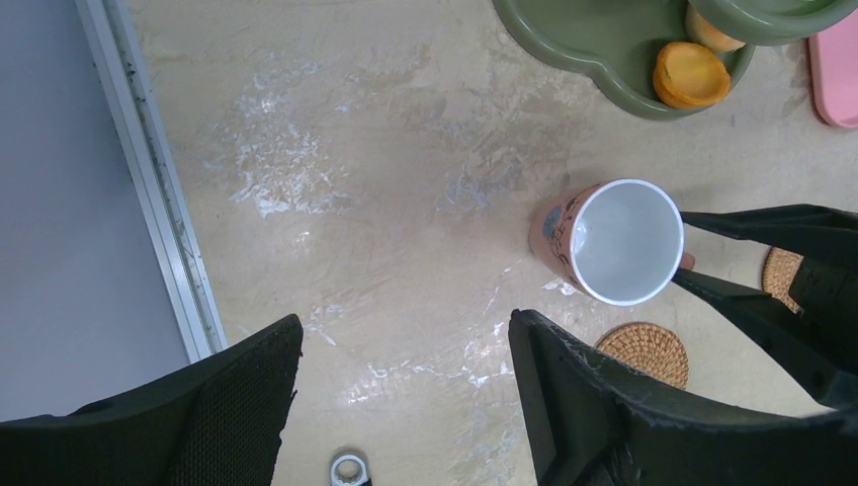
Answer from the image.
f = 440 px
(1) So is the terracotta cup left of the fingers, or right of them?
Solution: right
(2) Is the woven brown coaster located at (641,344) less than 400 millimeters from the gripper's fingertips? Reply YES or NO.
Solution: YES
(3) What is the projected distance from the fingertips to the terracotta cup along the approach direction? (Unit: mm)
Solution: 159
